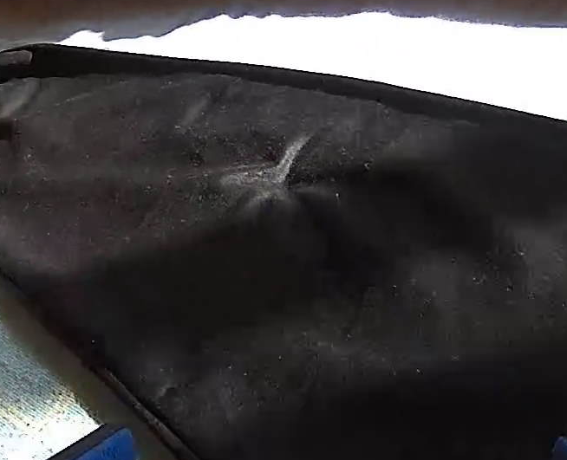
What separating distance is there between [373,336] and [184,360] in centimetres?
7.9

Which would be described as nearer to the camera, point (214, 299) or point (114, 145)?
point (214, 299)

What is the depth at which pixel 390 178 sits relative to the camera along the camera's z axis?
31.5 centimetres

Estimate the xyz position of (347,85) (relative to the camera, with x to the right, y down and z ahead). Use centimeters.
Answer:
(3.7, -8.7, 38.0)

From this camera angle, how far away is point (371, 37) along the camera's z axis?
1.390 feet

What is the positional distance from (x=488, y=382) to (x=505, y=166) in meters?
0.122

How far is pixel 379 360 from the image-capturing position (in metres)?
0.241

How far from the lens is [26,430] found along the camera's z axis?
0.265 meters

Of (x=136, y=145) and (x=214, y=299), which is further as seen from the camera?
(x=136, y=145)

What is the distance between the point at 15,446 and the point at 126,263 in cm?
10.7

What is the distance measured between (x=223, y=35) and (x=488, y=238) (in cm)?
29.5

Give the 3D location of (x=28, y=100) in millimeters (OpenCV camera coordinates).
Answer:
(-209, -107, 492)

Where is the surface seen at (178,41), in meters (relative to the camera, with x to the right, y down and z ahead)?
(-0.086, -0.151, 0.498)

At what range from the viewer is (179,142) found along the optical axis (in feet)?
1.275

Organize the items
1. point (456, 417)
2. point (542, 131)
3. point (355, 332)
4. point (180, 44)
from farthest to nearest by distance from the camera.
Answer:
1. point (180, 44)
2. point (542, 131)
3. point (355, 332)
4. point (456, 417)

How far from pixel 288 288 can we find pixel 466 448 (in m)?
0.109

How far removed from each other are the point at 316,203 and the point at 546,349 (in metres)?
0.136

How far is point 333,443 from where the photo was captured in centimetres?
21.9

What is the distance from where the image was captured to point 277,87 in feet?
1.316

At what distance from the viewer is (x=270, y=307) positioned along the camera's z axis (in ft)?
0.908

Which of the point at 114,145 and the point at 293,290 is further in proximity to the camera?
the point at 114,145

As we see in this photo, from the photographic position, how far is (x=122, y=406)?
260mm

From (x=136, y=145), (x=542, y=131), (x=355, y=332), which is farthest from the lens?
(x=136, y=145)
